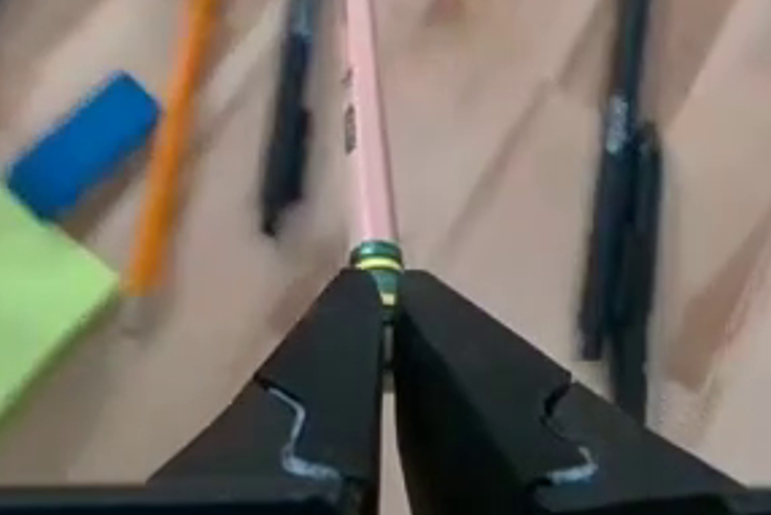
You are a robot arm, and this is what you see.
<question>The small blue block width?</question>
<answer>~2.2 centimeters.</answer>
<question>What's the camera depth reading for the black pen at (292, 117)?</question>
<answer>~27.4 centimeters.</answer>
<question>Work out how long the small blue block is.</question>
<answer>~4.8 centimeters.</answer>
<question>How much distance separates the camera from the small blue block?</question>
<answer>~26.2 centimeters.</answer>
